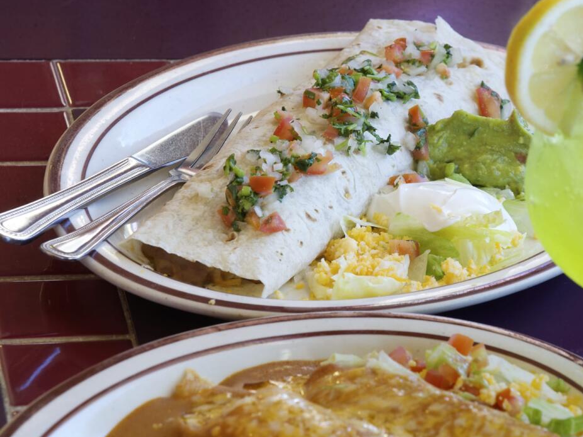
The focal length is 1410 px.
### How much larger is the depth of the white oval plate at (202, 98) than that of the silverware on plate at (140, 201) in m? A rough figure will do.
0.13 m

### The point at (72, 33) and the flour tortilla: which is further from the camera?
the point at (72, 33)

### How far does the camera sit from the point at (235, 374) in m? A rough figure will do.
0.57 m

